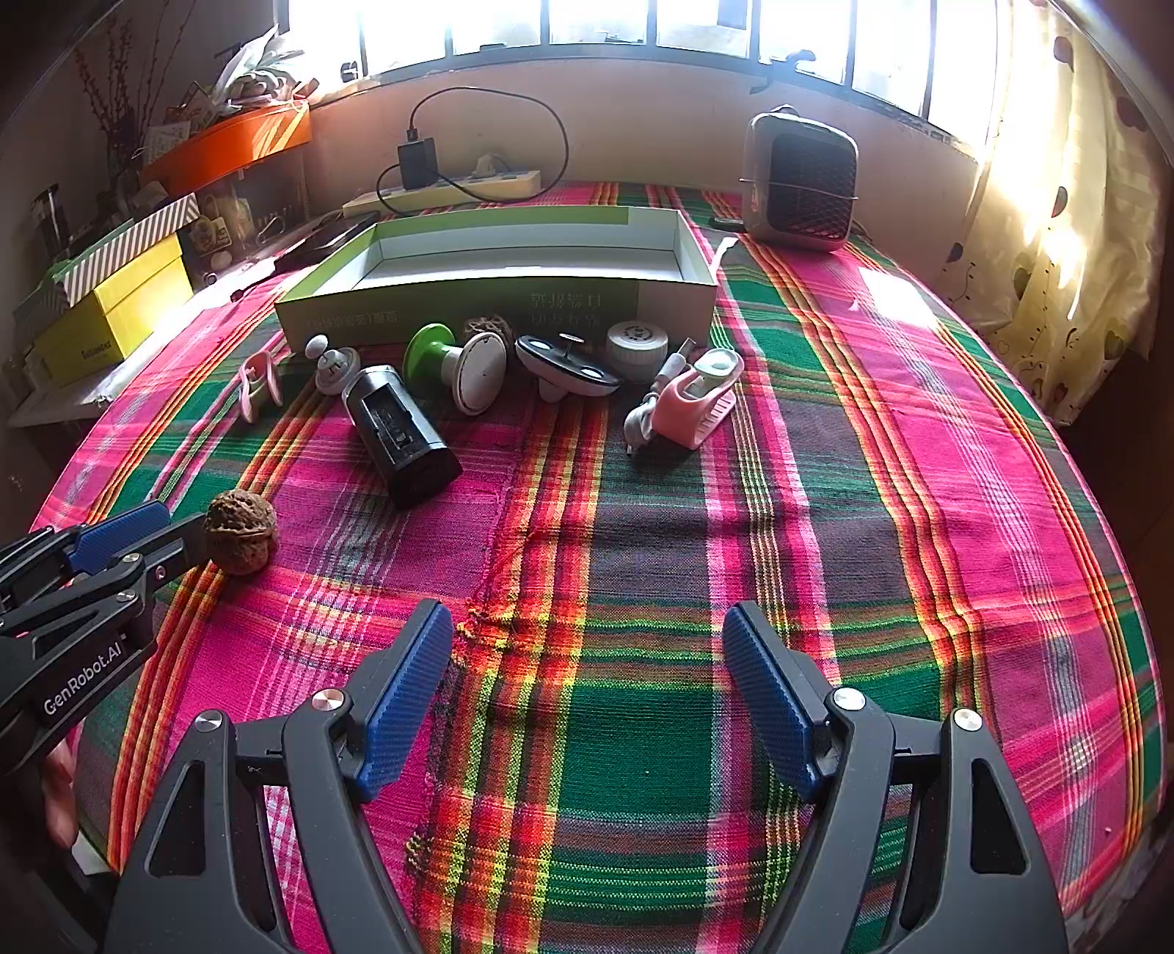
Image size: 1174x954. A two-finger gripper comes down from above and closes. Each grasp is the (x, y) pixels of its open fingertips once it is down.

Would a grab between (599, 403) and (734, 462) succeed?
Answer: No

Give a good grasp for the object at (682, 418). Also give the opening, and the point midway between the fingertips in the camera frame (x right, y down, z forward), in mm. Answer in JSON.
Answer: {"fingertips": [[626, 399], [729, 438]], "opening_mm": 44, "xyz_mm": [36, -29, 172]}

